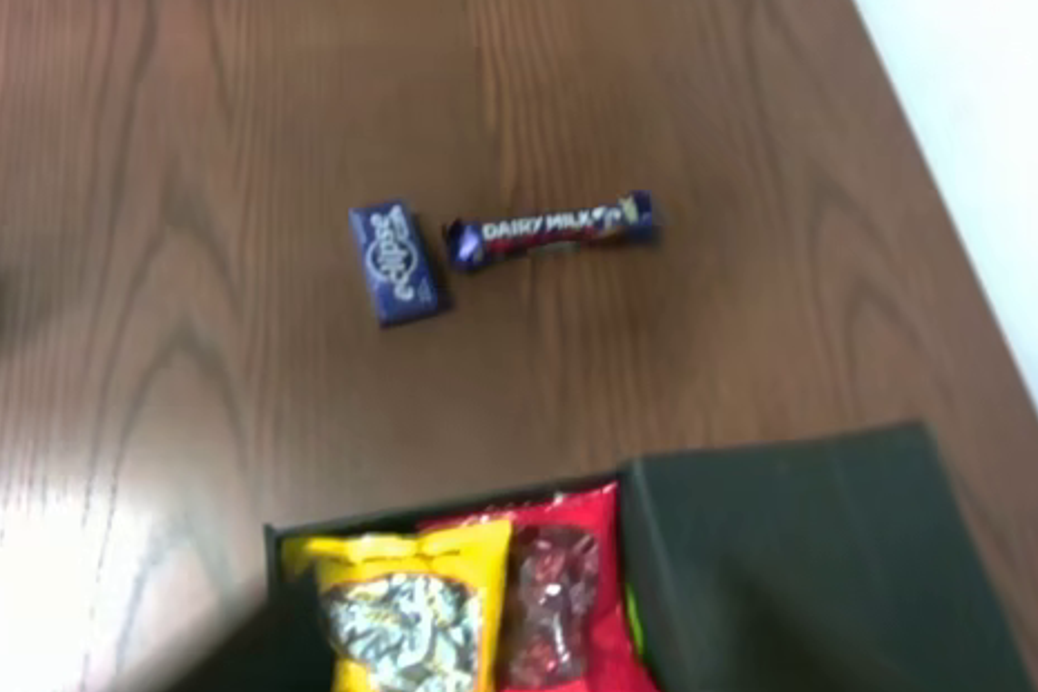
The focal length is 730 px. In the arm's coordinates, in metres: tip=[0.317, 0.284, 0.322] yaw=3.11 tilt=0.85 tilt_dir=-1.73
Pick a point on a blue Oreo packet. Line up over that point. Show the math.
Blue Oreo packet: pixel (407, 298)
Where the gripper would land: (419, 640)
Error right in the image ≈ -0.017 m
Error up in the image ≈ 0.195 m
Image right, in the arm's axes = (cos(yaw), sin(yaw)) = (cos(3.11), sin(3.11)) = (-1.000, 0.032)
Image up, in the arm's axes = (-sin(yaw), cos(yaw)) = (-0.032, -1.000)
Move = error right × image right + error up × image up = -0.017 × (-1.000, 0.032) + 0.195 × (-0.032, -1.000) = (0.011, -0.196) m
Goal = tip + move = (0.317, 0.284) + (0.011, -0.196) = (0.328, 0.088) m
Length of the move = √(0.011² + (-0.196)²) = 0.196 m
Lined up to begin with (within 0.02 m)? 0.196 ≥ 0.02, so no
